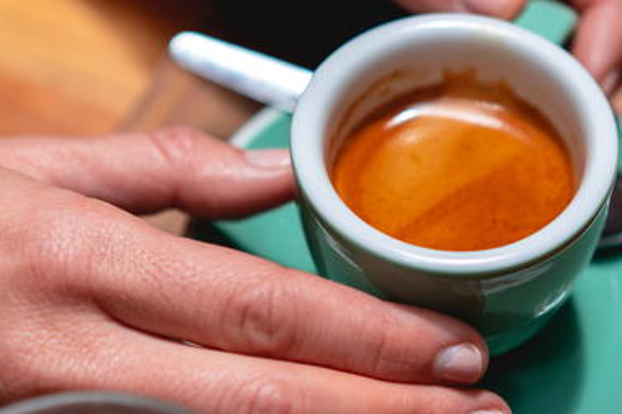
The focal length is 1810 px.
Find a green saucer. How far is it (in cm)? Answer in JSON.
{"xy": [585, 340], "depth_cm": 41.0}
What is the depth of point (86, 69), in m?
0.47
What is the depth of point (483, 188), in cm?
40.2
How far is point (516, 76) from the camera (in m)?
0.40
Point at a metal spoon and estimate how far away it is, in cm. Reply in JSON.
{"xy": [292, 81], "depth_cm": 40.1}
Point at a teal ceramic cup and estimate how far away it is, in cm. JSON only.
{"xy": [455, 275], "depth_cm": 35.8}
